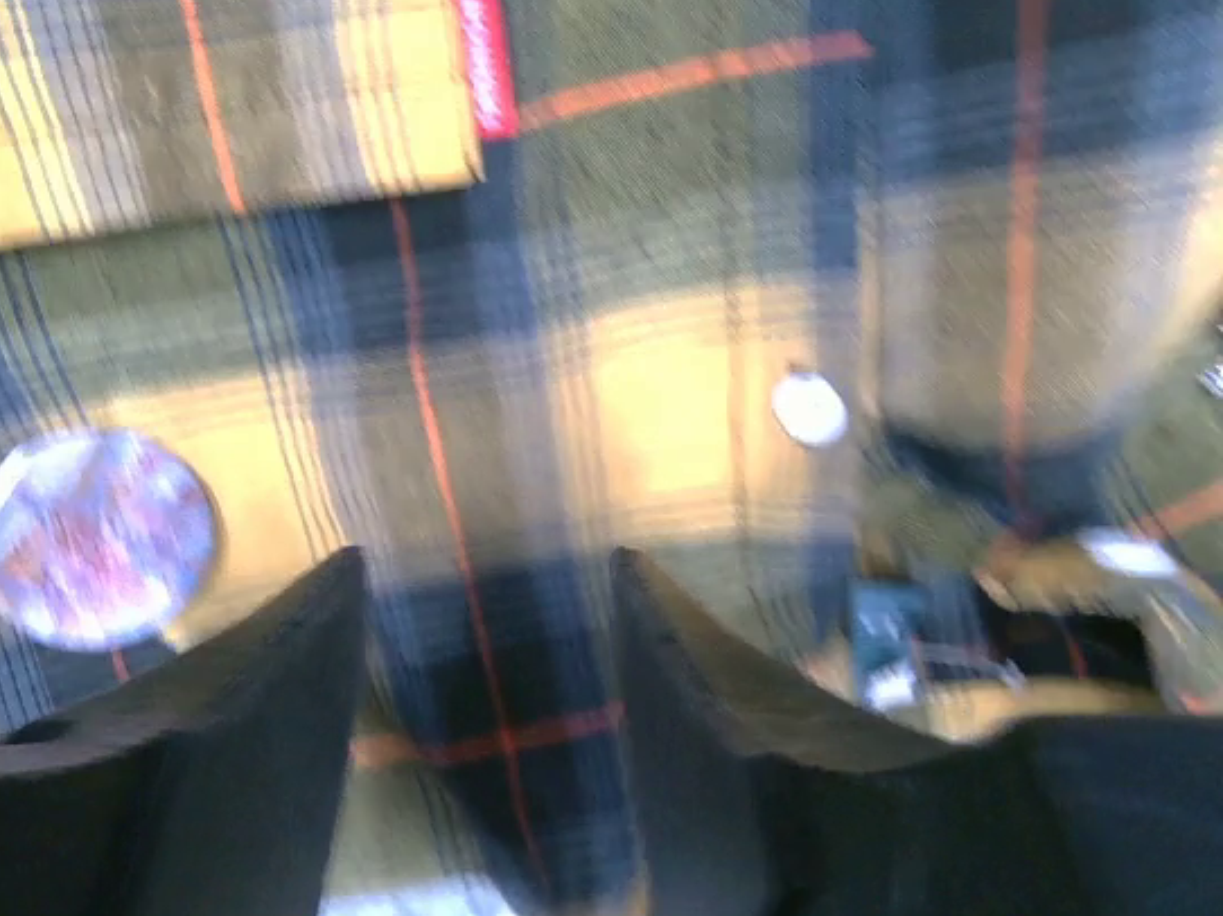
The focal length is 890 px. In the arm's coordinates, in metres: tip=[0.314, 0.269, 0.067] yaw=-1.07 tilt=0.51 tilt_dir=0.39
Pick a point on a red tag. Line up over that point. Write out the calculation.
Red tag: at (484, 21)
Where the gripper would land: (483, 478)
Error right in the image ≈ 0.001 m
Error up in the image ≈ 0.086 m
Image right, in the arm's axes = (cos(yaw), sin(yaw)) = (cos(-1.07), sin(-1.07)) = (0.480, -0.877)
Image up, in the arm's axes = (-sin(yaw), cos(yaw)) = (0.877, 0.480)
Move = error right · image right + error up · image up = 0.001 · (0.480, -0.877) + 0.086 · (0.877, 0.480) = (0.076, 0.040) m
Target = tip + move = (0.314, 0.269) + (0.076, 0.040) = (0.390, 0.309) m
Length of the move = √(0.076² + 0.040²) = 0.086 m
Lined up before moving (within 0.02 m)? 0.086 ≥ 0.02, so no
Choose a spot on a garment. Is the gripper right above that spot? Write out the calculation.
Garment: at (874, 156)
Where the gripper would land: (483, 478)
Error right in the image ≈ 0.068 m
Error up in the image ≈ 0.064 m
Image right, in the arm's axes = (cos(yaw), sin(yaw)) = (cos(-1.07), sin(-1.07)) = (0.480, -0.877)
Image up, in the arm's axes = (-sin(yaw), cos(yaw)) = (0.877, 0.480)
Move = error right · image right + error up · image up = 0.068 · (0.480, -0.877) + 0.064 · (0.877, 0.480) = (0.089, -0.029) m
Target = tip + move = (0.314, 0.269) + (0.089, -0.029) = (0.403, 0.240) m
Length of the move = √(0.089² + (-0.029)²) = 0.094 m
Lined up (within 0.02 m)? 0.094 ≥ 0.02, so no
